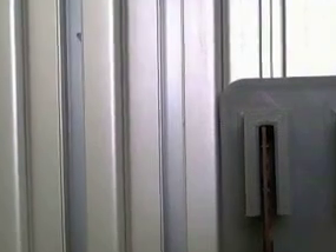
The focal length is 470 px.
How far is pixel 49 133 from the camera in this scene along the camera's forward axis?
0.19 metres

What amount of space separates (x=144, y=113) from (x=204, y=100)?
2.4 centimetres

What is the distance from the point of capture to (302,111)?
0.551ft

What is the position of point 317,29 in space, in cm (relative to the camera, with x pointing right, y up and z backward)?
(5.8, 3.7, -17.9)

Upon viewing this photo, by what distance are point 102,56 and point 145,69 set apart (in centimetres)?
1.8

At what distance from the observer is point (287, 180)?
154mm

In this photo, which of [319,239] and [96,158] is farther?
[96,158]

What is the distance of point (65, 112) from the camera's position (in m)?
0.19

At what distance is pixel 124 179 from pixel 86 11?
6.8 cm

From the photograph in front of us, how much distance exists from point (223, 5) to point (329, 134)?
0.07m

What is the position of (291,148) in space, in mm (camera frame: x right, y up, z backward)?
(45, -8, -167)

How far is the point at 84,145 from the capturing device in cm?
19.1

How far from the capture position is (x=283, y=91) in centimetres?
17.1

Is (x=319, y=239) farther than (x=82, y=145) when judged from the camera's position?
No

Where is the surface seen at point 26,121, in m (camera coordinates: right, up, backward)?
(-0.055, 0.001, -0.196)

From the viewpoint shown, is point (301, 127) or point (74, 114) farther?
point (74, 114)

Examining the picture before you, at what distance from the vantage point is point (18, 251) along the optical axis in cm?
19.2

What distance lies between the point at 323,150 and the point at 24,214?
0.394ft

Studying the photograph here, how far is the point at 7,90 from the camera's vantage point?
0.20 metres

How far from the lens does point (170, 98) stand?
0.19 m

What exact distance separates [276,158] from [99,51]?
0.08m
